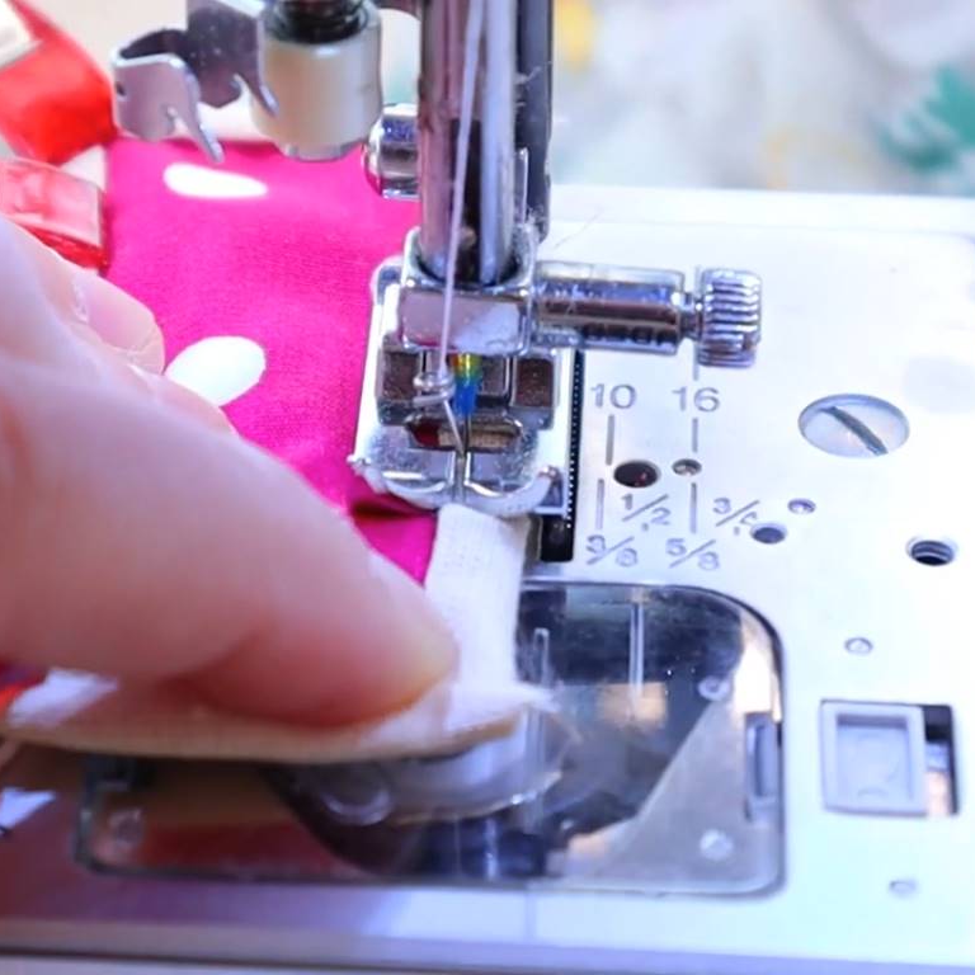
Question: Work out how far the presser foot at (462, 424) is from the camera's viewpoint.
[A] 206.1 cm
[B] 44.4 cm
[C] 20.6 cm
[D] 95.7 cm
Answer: C

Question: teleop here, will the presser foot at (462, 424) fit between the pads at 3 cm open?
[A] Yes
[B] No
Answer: A

